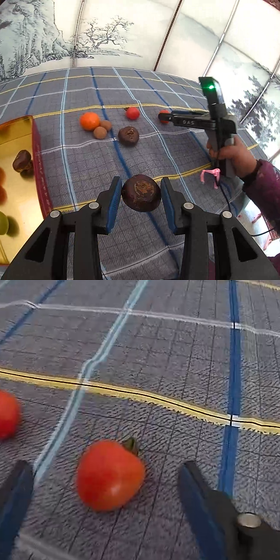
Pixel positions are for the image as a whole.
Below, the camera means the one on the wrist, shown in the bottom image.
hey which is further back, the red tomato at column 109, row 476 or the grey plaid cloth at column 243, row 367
The grey plaid cloth.
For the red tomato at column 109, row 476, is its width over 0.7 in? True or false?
True.
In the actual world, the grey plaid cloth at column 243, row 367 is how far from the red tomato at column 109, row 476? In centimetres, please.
About 13.5 cm.
